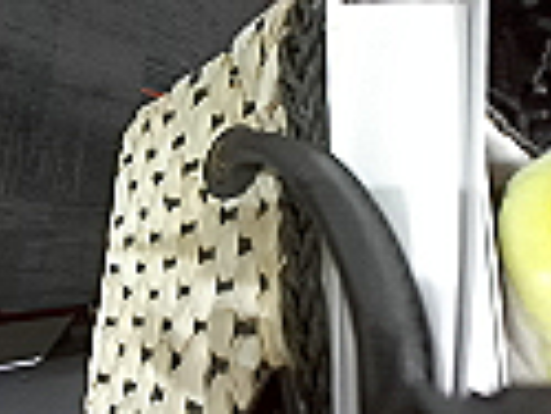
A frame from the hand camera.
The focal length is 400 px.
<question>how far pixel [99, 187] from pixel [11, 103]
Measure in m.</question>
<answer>0.195</answer>
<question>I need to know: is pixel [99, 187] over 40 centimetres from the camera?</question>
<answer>yep</answer>
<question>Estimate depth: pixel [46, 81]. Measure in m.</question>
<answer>0.694</answer>
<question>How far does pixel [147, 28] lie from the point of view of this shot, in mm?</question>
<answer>817</answer>
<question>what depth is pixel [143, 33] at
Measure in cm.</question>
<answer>81.1</answer>
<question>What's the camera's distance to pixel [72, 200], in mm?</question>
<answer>725</answer>
